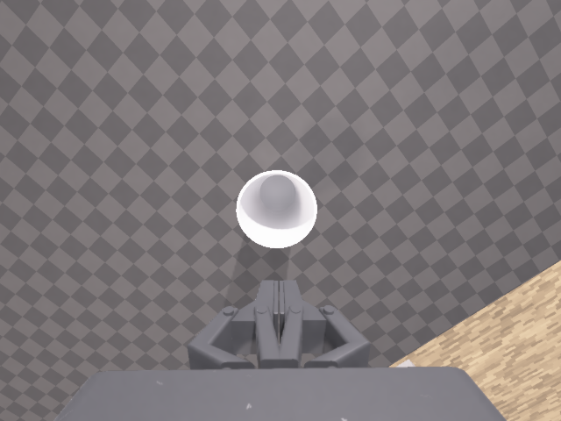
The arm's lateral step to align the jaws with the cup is 0.003 meters to the left.
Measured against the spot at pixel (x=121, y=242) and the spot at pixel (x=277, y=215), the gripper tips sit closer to the spot at pixel (x=277, y=215).
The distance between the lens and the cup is 0.355 meters.
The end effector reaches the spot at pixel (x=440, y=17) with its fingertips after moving 0.214 meters to the right, 0.247 meters up and 0.235 meters forward.
